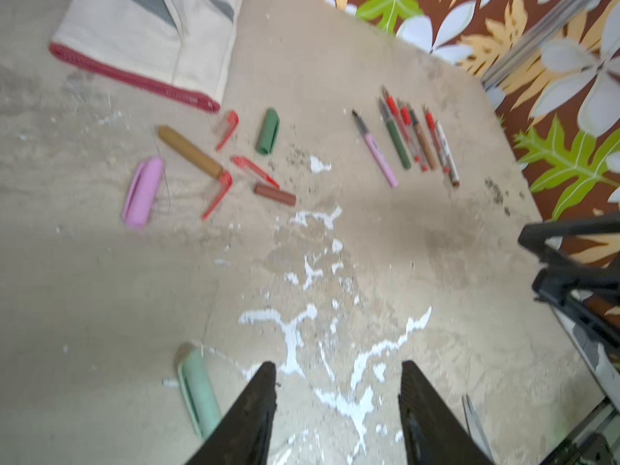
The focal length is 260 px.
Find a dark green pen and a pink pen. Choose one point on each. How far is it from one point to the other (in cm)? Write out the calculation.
Dark green pen: at (388, 118), depth ≈ 41.4 cm
Pink pen: at (377, 154), depth ≈ 36.8 cm
Difference across the image ≈ 6.9 cm
Depth difference = 41.4 − 36.8 = 4.6 cm
Distance = √(difference across the image² + depth difference²) = √(6.9² + 4.6²) = 8.3 cm
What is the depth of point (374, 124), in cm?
40.1
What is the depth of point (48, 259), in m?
0.17
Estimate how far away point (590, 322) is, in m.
0.14
